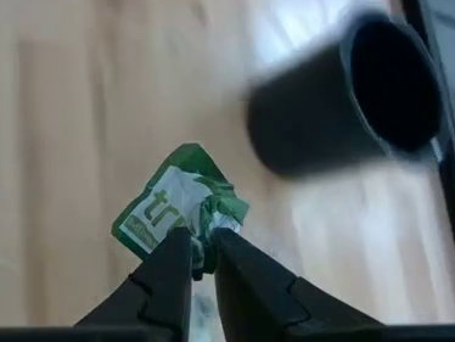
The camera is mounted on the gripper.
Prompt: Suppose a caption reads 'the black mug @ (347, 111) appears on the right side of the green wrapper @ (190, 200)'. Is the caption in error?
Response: no

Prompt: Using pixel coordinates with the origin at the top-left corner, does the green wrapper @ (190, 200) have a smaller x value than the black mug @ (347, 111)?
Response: yes

